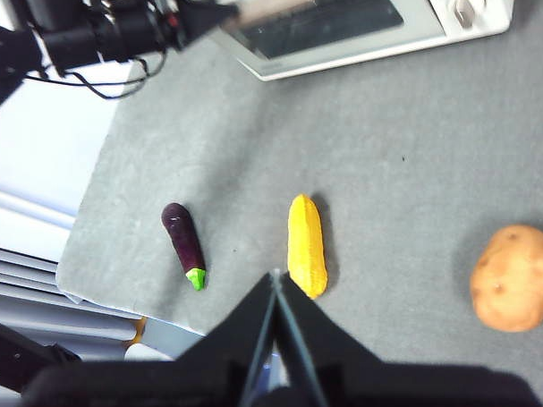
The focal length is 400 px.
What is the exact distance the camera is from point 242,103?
71.7 cm

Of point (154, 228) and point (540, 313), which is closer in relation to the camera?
point (540, 313)

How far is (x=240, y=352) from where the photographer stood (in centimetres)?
8.1

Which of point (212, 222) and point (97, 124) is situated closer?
point (212, 222)

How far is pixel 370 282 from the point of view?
1.502ft

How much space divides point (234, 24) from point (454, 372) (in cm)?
51.7

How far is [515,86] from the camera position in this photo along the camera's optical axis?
43.3 centimetres

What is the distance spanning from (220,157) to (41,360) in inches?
15.47

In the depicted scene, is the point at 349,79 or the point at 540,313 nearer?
the point at 540,313

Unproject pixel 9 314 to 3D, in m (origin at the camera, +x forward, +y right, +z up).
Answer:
(1.544, -0.987, -0.419)

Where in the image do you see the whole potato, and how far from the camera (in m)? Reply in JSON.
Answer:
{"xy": [514, 278], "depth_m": 0.325}

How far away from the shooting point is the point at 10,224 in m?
1.53

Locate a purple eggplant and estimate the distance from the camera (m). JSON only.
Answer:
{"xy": [184, 243], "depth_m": 0.636}

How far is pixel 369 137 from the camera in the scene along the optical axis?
52.6 centimetres

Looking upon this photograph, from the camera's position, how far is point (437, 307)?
40.5 cm

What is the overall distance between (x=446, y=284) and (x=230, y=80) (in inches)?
21.20

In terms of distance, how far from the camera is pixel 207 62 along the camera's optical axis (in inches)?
32.94

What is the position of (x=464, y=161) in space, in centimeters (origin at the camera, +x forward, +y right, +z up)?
(43.9, 21.2, 4.6)

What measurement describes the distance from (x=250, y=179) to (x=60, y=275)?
1.785ft

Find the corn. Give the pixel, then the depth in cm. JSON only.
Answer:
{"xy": [308, 245], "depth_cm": 48.4}
